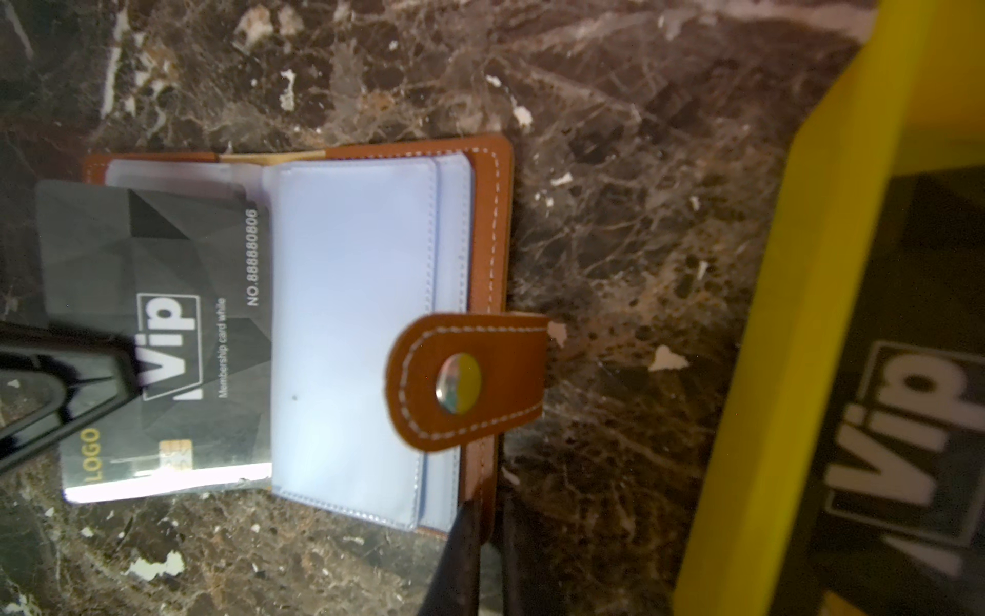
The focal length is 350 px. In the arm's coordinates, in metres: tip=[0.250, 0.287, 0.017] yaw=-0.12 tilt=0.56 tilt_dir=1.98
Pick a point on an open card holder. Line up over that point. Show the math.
Open card holder: at (352, 298)
Going straight down, the gripper lands at: (486, 514)
Gap right in the image: about -0.039 m
Gap up in the image: about 0.056 m
Image right, in the arm's axes = (cos(yaw), sin(yaw)) = (cos(-0.12), sin(-0.12)) = (0.993, -0.120)
Image up, in the arm's axes = (-sin(yaw), cos(yaw)) = (0.120, 0.993)
Move = gap right * image right + gap up * image up = -0.039 * (0.993, -0.120) + 0.056 * (0.120, 0.993) = (-0.032, 0.060) m
Goal = tip + move = (0.250, 0.287) + (-0.032, 0.060) = (0.218, 0.347) m
Length of the move = sqrt((-0.032)^2 + 0.060^2) = 0.068 m
Lined up before the move (within 0.02 m)? 0.068 >= 0.02, so no
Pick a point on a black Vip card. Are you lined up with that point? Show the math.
Black Vip card: at (154, 320)
Going straight down, the gripper lands at: (486, 514)
Gap right in the image: about -0.096 m
Gap up in the image: about 0.050 m
Image right, in the arm's axes = (cos(yaw), sin(yaw)) = (cos(-0.12), sin(-0.12)) = (0.993, -0.120)
Image up, in the arm's axes = (-sin(yaw), cos(yaw)) = (0.120, 0.993)
Move = gap right * image right + gap up * image up = -0.096 * (0.993, -0.120) + 0.050 * (0.120, 0.993) = (-0.089, 0.061) m
Goal = tip + move = (0.250, 0.287) + (-0.089, 0.061) = (0.161, 0.348) m
Length of the move = sqrt((-0.089)^2 + 0.061^2) = 0.108 m
Lined up (within 0.02 m)? 0.108 >= 0.02, so no
